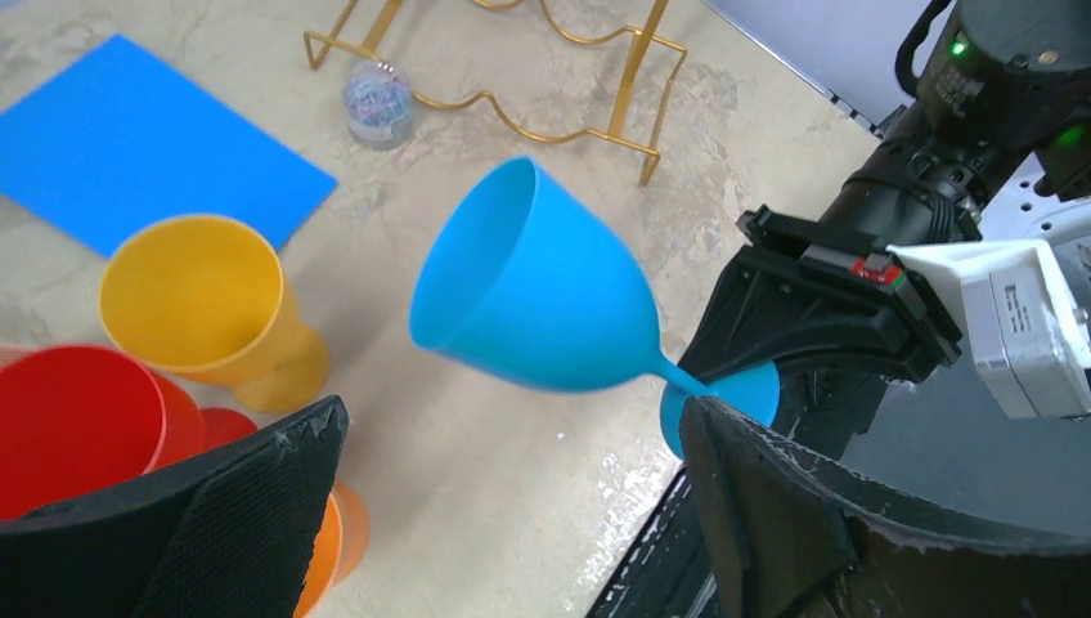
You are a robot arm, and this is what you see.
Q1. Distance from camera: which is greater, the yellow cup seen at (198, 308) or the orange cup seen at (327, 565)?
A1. the yellow cup

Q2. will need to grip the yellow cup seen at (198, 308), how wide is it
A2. approximately 81 mm

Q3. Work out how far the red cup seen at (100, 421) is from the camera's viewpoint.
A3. approximately 277 mm

